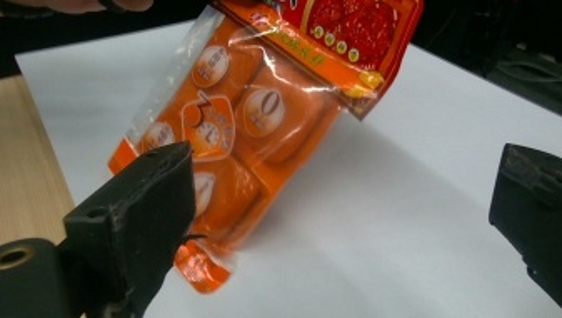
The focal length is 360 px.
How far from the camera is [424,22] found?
4.865ft

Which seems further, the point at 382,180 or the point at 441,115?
the point at 441,115

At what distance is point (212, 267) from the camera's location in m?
0.266

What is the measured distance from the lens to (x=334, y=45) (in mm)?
254

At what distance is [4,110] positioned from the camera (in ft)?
1.447

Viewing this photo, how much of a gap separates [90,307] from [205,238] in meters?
0.205

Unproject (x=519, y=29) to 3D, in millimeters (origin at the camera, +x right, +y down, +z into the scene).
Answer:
(1365, -744, 1944)

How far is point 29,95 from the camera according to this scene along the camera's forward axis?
0.464 m

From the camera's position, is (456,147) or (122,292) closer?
(122,292)

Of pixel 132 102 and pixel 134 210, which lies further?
pixel 132 102

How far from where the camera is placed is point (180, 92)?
30.0cm

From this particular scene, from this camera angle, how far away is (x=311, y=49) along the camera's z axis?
0.260m

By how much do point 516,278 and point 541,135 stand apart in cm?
20.9

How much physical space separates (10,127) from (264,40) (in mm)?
326

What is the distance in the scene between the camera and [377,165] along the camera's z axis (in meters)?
0.352

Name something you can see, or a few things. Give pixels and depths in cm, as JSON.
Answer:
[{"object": "worktop", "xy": [419, 195], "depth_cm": 32.3}, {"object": "bag", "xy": [254, 120], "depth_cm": 26.8}]

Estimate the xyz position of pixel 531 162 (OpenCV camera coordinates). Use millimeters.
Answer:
(54, 1, 74)

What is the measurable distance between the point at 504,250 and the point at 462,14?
1464mm
